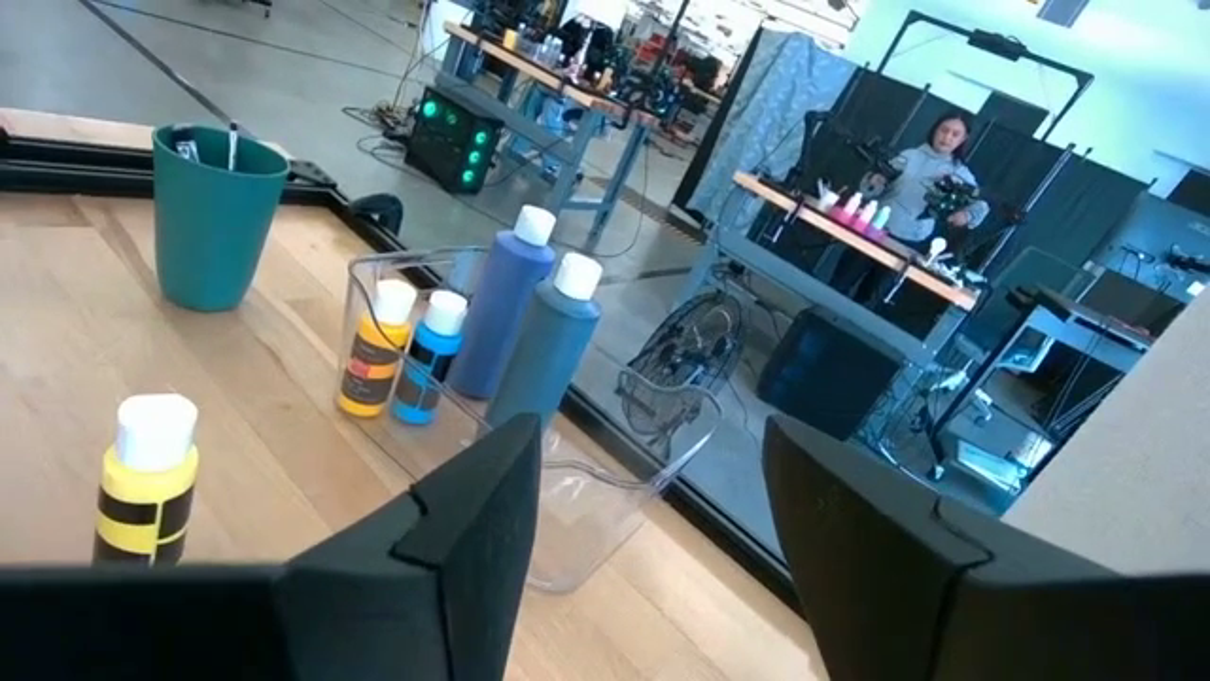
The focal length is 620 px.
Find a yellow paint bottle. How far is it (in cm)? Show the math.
Position in the image: (384, 330)
Edges: (355, 341), (400, 355)
Apparent span = √((400 − 355)² + (355 − 341)²) = 47 px
Physical span ≈ 3.1 cm
Depth = focal length × physical span ÷ apparent span = 620 × 3.1 ÷ 47 = 40.9 cm
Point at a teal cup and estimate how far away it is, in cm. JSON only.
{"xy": [216, 201], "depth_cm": 42.6}
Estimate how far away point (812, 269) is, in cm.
306.4
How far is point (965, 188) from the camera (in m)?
3.01
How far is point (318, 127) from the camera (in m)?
3.58
